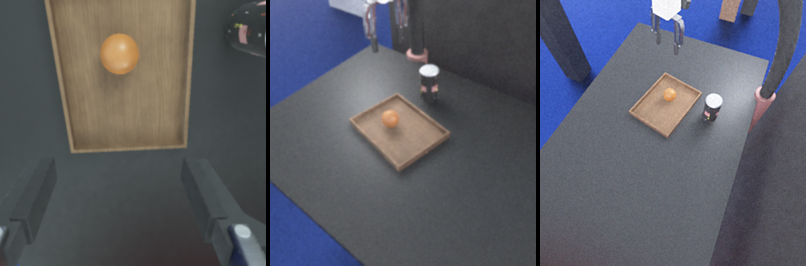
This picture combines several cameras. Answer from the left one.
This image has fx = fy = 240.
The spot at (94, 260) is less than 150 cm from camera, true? yes
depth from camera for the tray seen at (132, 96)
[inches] I'd estimate 16.3 in.
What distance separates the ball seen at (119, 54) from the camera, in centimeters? The ball seen at (119, 54) sits about 32.9 cm away.
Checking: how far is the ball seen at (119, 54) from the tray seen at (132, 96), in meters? It comes to 0.097 m.
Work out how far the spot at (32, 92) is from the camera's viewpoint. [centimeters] About 40.8 cm.
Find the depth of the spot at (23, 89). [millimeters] About 405 mm from the camera.
